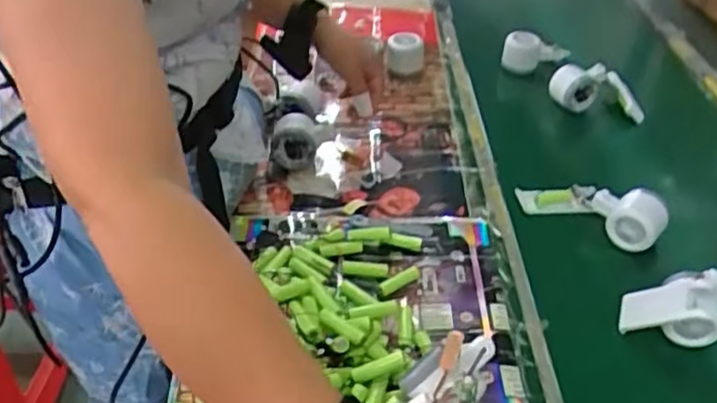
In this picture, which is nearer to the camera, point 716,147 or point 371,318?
point 371,318

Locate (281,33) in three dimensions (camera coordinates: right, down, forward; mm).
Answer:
(-102, -223, 924)

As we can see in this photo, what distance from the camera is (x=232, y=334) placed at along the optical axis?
37.2cm

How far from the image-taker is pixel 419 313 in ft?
2.272

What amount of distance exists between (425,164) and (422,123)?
101mm

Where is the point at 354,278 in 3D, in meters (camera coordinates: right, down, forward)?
(-0.004, 0.083, 0.751)

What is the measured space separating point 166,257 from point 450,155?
61.1 centimetres

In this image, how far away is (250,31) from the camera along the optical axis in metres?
0.938

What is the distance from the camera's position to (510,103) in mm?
1154

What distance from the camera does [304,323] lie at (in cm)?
63.2

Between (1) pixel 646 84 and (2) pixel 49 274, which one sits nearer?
(2) pixel 49 274

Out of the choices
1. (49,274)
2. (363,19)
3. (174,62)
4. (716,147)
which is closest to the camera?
(174,62)

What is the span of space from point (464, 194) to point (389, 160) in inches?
4.99

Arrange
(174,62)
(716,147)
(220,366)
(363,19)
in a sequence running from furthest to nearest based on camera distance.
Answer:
(716,147) → (363,19) → (174,62) → (220,366)

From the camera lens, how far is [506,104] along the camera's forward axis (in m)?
1.161

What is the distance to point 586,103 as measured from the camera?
1074mm

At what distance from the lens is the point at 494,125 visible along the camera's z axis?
1177mm

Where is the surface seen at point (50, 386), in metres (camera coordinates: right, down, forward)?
(-0.620, 0.373, 1.398)

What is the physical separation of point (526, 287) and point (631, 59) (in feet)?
3.286

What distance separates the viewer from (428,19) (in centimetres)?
131.0

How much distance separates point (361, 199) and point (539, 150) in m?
0.483

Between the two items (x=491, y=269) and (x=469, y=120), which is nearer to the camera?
(x=491, y=269)

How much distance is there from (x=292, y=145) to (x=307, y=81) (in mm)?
141
